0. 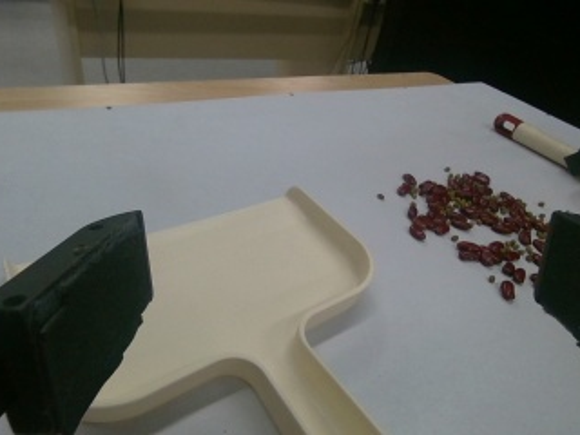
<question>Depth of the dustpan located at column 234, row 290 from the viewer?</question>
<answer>21.3 centimetres</answer>
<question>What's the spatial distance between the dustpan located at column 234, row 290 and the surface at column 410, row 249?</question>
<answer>13.0 centimetres</answer>
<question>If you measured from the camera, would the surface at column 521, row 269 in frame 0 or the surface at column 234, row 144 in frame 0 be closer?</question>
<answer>the surface at column 521, row 269 in frame 0</answer>
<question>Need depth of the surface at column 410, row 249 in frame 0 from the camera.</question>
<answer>27.3 centimetres</answer>
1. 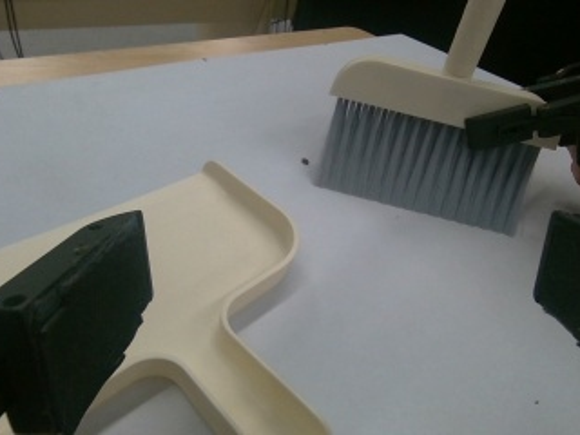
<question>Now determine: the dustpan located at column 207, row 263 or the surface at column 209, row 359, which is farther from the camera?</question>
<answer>the dustpan located at column 207, row 263</answer>
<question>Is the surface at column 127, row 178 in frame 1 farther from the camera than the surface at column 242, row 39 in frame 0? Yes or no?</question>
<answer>no</answer>
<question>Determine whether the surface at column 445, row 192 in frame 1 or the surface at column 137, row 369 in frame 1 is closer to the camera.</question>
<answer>the surface at column 137, row 369 in frame 1</answer>
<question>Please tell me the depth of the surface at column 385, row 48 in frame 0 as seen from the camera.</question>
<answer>148.1 centimetres</answer>
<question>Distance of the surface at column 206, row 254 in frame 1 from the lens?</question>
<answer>21.6 centimetres</answer>
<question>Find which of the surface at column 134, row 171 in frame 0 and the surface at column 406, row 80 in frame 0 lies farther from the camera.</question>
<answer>the surface at column 406, row 80 in frame 0</answer>
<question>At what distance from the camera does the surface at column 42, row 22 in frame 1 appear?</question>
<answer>126.3 centimetres</answer>
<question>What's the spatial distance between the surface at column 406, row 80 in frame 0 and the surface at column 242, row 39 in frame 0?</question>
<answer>109.9 centimetres</answer>
